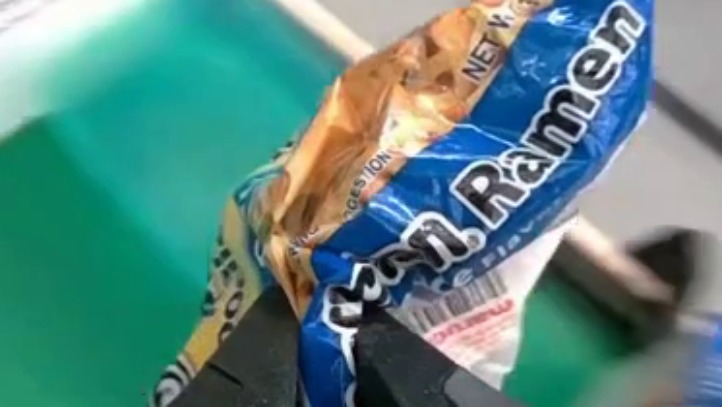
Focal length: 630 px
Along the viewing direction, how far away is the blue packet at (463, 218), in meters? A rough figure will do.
0.09 meters, roughly.
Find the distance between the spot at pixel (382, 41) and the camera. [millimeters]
Roughly 1509 millimeters from the viewpoint.
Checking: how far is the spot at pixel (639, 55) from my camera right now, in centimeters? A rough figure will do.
10 centimeters, roughly.
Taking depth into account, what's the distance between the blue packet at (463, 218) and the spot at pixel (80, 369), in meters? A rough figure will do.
My estimate is 0.27 meters.
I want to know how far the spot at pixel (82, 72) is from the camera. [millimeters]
Roughly 332 millimeters from the viewpoint.
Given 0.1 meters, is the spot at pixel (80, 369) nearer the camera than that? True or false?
False.
